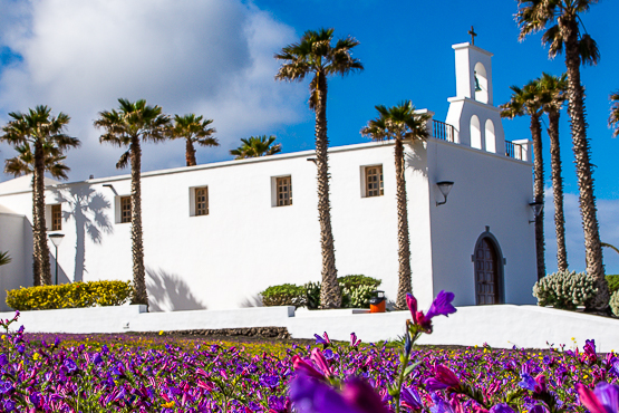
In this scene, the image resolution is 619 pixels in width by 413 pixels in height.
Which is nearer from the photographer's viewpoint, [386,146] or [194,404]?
[194,404]

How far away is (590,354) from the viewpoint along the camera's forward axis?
278 centimetres

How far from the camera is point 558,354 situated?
7223 mm

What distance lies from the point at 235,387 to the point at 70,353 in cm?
265

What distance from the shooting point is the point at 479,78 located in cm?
2647

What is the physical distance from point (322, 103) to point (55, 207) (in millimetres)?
11966

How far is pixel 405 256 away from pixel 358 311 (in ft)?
9.86

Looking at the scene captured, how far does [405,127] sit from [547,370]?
64.4ft

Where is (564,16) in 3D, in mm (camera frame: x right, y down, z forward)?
(6730, -5009, 21349)

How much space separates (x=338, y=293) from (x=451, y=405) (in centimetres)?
2041

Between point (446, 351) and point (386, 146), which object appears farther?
point (386, 146)

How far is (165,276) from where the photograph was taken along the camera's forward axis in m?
26.2

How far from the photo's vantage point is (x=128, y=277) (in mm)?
26747

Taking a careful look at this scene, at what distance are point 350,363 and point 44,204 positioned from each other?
84.1 ft

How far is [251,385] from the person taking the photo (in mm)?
4001

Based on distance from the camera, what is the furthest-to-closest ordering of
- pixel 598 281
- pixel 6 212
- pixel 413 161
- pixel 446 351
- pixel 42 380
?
1. pixel 6 212
2. pixel 413 161
3. pixel 598 281
4. pixel 446 351
5. pixel 42 380

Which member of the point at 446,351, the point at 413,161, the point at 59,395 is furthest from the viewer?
the point at 413,161

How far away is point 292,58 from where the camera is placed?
2299 cm

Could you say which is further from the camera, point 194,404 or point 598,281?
point 598,281

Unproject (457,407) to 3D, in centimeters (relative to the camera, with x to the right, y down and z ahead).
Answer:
(35, 48, 187)

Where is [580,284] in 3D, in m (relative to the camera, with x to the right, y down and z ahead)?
(6.69, 1.92, 19.77)

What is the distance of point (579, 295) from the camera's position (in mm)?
19645

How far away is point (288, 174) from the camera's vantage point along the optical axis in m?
24.9
